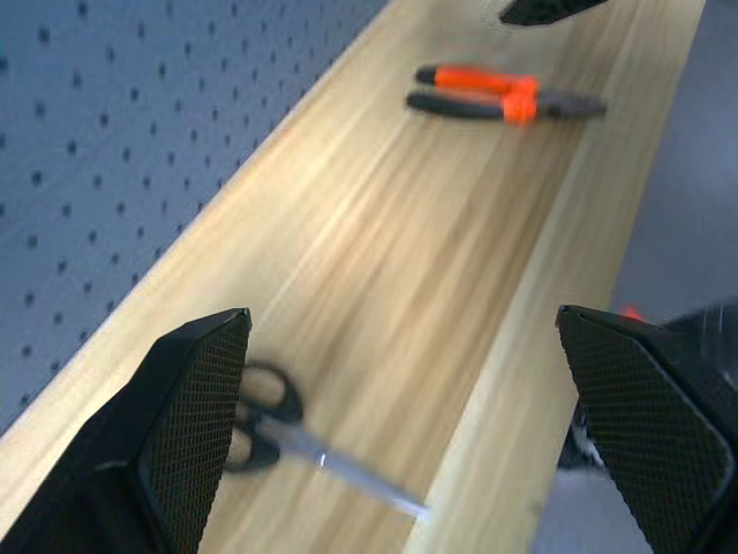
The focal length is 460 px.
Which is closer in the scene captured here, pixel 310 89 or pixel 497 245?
pixel 497 245

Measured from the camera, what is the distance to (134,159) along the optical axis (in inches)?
10.73

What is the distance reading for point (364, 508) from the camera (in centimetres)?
25.1

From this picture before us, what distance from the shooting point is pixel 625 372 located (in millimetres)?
79

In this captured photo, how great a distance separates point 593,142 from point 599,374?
0.33m

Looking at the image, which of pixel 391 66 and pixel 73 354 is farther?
pixel 391 66

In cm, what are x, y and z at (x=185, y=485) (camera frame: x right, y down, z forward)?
(-2.8, 3.1, 6.8)

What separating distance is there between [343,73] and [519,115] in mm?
163

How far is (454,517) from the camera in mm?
244

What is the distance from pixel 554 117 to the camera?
0.36 m

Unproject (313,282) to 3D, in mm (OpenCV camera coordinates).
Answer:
(-38, 2, 317)

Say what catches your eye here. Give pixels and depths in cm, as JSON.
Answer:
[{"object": "black-handled scissors", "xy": [271, 428], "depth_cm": 26.5}]

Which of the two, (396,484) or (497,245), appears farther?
(497,245)

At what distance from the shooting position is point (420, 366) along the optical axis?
28.7cm

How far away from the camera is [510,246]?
0.32 meters

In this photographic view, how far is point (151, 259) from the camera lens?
321mm

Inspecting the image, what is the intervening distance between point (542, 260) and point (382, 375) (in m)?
0.14

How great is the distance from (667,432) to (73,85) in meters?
0.27
